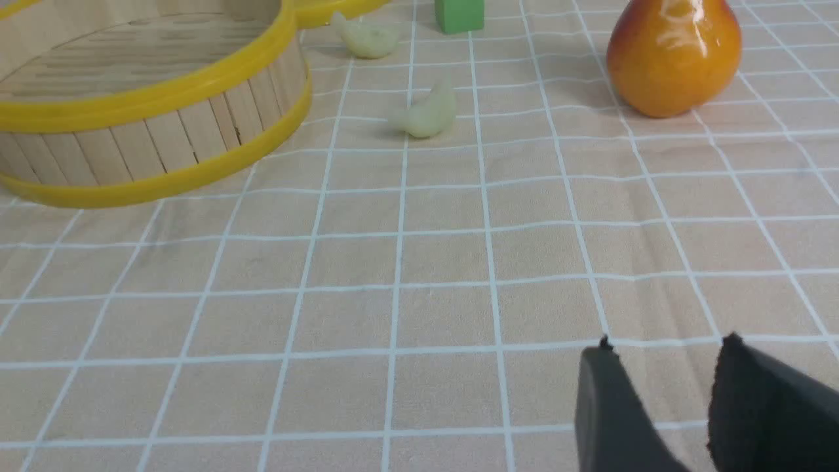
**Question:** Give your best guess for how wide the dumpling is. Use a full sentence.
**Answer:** The real width of the dumpling is roughly 2.9 cm.

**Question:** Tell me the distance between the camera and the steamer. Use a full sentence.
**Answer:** Seen from the camera, the steamer lies at a depth of 35.0 cm.

